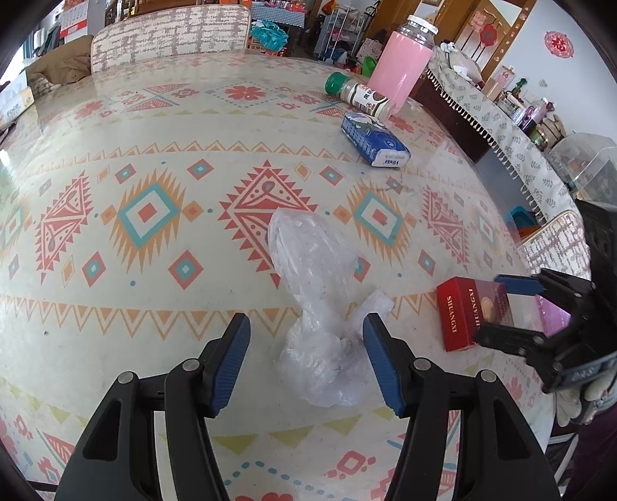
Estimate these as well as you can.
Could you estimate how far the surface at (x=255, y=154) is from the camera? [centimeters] Maybe 19.3cm.
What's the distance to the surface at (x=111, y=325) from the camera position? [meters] 0.100m from the camera.
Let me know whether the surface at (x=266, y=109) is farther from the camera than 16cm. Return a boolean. true
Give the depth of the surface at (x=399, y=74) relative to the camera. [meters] Depth: 0.255m.
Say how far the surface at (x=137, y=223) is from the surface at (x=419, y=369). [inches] 7.2in or so.
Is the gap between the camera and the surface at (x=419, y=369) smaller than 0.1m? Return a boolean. true
